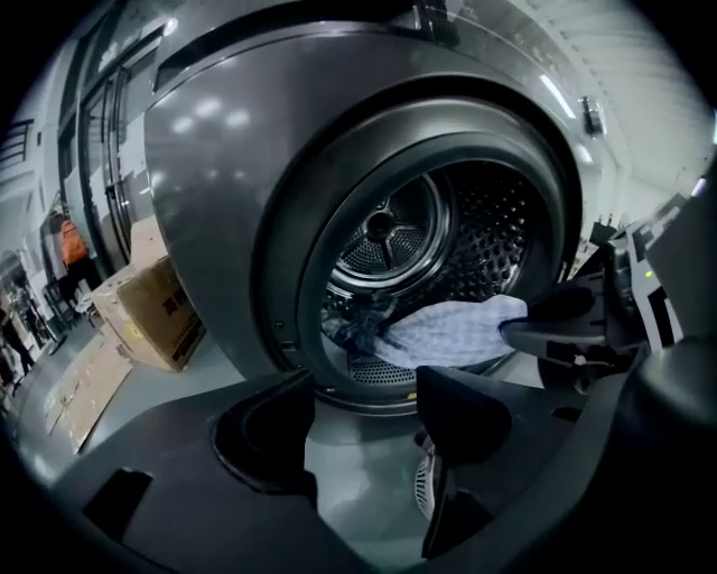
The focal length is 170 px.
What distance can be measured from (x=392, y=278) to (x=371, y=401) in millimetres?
490

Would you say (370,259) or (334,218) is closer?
(334,218)

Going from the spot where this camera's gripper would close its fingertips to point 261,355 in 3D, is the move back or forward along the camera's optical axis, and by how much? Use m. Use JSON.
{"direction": "forward", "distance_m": 0.046}

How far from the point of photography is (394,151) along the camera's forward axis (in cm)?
9.0

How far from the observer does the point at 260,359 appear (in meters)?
0.159

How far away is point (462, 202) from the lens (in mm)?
491

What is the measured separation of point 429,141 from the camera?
88mm

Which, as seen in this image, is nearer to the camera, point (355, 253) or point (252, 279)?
point (252, 279)

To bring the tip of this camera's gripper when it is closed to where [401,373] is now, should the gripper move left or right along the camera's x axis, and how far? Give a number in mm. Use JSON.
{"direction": "right", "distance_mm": 62}

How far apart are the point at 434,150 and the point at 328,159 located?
7.1 centimetres

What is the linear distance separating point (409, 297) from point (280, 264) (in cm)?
62.3

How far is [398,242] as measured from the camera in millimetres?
624

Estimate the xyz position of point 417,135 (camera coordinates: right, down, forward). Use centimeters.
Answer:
(3.4, -9.7, 8.5)

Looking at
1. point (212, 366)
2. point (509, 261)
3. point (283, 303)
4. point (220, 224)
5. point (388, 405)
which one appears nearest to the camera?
point (220, 224)

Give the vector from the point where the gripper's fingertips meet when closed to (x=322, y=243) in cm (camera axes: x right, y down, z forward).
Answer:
(-3.8, -8.4, 0.8)

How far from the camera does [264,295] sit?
5.11 inches

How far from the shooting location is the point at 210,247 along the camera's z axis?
0.094 m

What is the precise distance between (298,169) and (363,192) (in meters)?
0.043

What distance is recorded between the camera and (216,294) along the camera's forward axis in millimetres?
113

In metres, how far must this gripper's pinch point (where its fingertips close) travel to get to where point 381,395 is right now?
0.219

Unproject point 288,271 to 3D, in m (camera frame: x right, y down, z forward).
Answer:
(-0.058, -0.011, 0.124)

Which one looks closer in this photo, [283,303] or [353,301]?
[283,303]

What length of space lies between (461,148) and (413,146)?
0.039 metres

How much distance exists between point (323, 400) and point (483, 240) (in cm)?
57.7

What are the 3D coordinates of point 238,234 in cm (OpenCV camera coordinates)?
(-8.1, -3.3, 9.3)

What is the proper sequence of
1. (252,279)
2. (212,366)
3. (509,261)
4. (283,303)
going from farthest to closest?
(212,366) → (509,261) → (283,303) → (252,279)

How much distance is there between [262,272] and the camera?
0.383 ft
